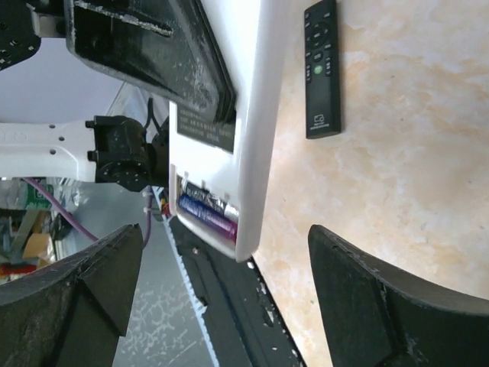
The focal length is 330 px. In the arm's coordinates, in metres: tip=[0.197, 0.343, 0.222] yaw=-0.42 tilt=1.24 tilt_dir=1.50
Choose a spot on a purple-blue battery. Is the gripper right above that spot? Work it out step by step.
Purple-blue battery: pixel (216, 222)
Going straight down, the gripper lands at: (222, 231)
Gap right in the picture ≈ 0.000 m
Gap up in the picture ≈ 0.004 m
Picture right, in the arm's axes = (cos(yaw), sin(yaw)) = (cos(-0.42), sin(-0.42)) = (0.913, -0.408)
Picture up, in the arm's axes = (-sin(yaw), cos(yaw)) = (0.408, 0.913)
Move = gap right × picture right + gap up × picture up = 0.000 × (0.913, -0.408) + 0.004 × (0.408, 0.913) = (0.002, 0.004) m
Goal = tip + move = (0.197, 0.343) + (0.002, 0.004) = (0.199, 0.347) m
Distance to move = √(0.002² + 0.004²) = 0.004 m
Lined up (within 0.02 m)? 0.004 < 0.02, so yes
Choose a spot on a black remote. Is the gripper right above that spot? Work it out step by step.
Black remote: pixel (320, 14)
Going straight down, the gripper lands at: (222, 231)
Gap right in the picture ≈ -0.039 m (measured parallel to the ground, though from here the point appears right of the landing spot)
Gap up in the picture ≈ 0.249 m
Picture right, in the arm's axes = (cos(yaw), sin(yaw)) = (cos(-0.42), sin(-0.42)) = (0.913, -0.408)
Picture up, in the arm's axes = (-sin(yaw), cos(yaw)) = (0.408, 0.913)
Move = gap right × picture right + gap up × picture up = -0.039 × (0.913, -0.408) + 0.249 × (0.408, 0.913) = (0.066, 0.243) m
Goal = tip + move = (0.197, 0.343) + (0.066, 0.243) = (0.263, 0.586) m
Distance to move = √(0.066² + 0.243²) = 0.252 m
Lined up (within 0.02 m)? 0.252 ≥ 0.02, so no
